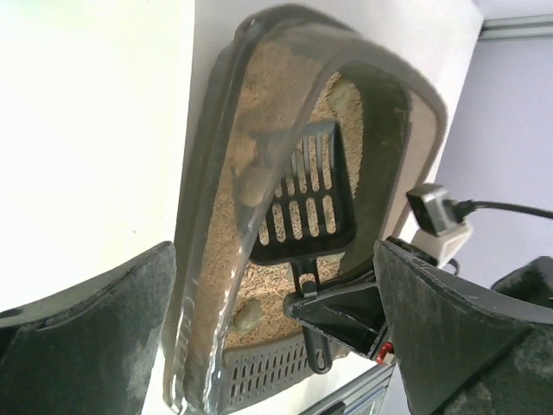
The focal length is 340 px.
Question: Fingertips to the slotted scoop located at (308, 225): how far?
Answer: around 0.155 m

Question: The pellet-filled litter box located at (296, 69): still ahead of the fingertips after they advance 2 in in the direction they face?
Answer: yes

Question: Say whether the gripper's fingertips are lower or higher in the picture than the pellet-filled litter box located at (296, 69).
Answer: lower

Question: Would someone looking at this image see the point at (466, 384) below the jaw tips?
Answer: yes

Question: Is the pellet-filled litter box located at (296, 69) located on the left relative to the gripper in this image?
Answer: no

